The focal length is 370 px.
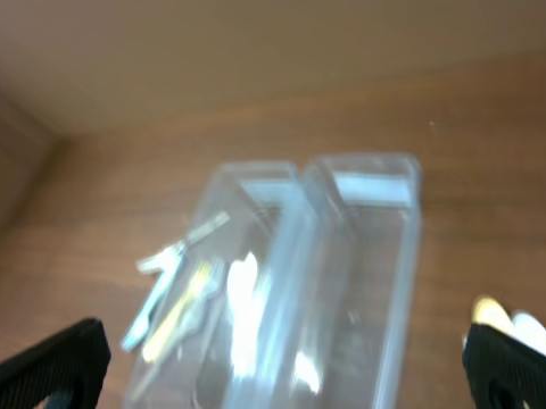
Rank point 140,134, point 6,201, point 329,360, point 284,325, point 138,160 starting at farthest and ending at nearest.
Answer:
point 6,201
point 140,134
point 138,160
point 284,325
point 329,360

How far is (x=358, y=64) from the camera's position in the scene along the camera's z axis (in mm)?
579

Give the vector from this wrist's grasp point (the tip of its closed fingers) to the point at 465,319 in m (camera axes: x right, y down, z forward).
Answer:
(0.195, 0.084, 0.275)

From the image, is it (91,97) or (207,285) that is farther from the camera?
(91,97)

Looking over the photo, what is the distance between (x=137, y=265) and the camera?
632 mm

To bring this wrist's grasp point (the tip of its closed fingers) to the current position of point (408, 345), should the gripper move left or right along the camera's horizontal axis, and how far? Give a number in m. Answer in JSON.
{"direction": "right", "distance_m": 0.140}

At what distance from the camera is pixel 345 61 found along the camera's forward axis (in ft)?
1.91

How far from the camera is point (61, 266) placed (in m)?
0.72

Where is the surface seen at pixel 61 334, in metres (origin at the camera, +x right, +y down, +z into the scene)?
(-0.046, 0.028, 0.082)

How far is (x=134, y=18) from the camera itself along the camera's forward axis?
1.998ft

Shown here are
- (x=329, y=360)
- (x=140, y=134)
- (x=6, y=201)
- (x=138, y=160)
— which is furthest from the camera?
(x=6, y=201)

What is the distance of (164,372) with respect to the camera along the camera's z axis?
0.50 m

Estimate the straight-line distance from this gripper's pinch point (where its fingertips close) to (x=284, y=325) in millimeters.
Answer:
380

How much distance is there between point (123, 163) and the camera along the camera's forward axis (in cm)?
81.7

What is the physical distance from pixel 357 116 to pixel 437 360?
369 millimetres

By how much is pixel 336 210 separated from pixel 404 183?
4.19 inches

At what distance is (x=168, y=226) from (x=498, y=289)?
1.634 feet

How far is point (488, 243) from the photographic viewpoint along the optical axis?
0.40 m

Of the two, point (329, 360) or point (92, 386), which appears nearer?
point (92, 386)

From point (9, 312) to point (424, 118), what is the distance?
82.6cm

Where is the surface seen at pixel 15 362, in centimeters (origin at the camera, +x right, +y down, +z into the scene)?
(-4.8, 2.9, 7.0)

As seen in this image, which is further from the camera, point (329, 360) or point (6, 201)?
point (6, 201)

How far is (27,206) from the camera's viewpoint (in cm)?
91.1

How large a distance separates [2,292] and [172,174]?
437 mm

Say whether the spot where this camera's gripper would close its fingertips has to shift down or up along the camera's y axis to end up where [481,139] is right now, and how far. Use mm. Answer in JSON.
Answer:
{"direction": "up", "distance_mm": 119}

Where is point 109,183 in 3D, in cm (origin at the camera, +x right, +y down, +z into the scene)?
(-34.9, -4.5, 80.0)

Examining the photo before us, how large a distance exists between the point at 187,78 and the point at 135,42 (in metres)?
0.10
